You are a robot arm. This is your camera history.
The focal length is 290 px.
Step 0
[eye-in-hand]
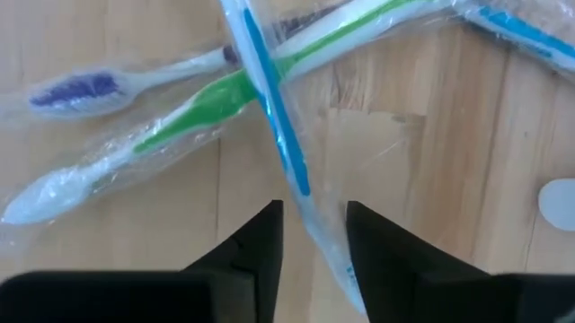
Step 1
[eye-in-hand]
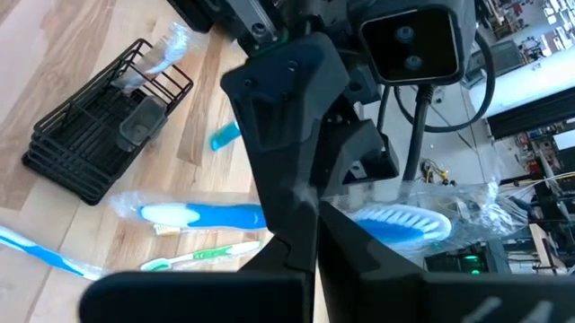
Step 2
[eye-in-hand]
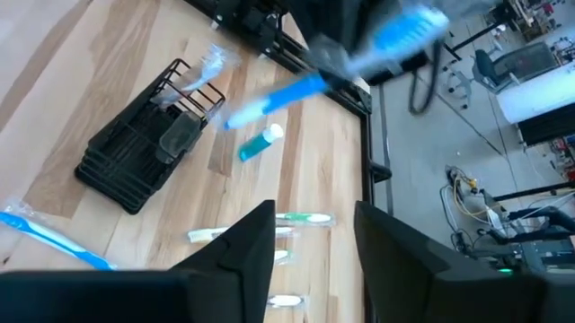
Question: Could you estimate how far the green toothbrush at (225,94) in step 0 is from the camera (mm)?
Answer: Approximately 92 mm

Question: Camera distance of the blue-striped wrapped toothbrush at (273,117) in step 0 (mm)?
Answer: Approximately 91 mm

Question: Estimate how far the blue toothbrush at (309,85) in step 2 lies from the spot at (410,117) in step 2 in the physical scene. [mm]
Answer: Approximately 3231 mm

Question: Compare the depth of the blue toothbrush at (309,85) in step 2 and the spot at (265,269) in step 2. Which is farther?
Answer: The blue toothbrush at (309,85) in step 2

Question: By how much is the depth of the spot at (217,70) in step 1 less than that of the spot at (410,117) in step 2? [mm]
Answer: 2592 mm

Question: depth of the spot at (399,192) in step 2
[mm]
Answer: Approximately 2502 mm

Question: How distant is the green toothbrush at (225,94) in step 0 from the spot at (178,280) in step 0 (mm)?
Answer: Approximately 67 mm

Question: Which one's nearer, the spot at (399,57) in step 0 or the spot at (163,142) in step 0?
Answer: The spot at (163,142) in step 0

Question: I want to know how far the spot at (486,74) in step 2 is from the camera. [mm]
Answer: Approximately 3888 mm

